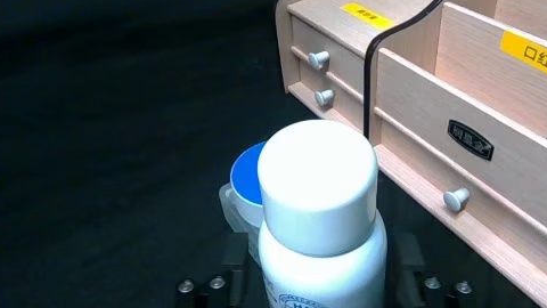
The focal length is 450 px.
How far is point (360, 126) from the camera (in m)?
0.347
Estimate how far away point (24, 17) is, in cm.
59.2
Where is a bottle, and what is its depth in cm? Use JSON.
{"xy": [321, 244], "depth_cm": 12.6}
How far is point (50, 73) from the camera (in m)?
0.471
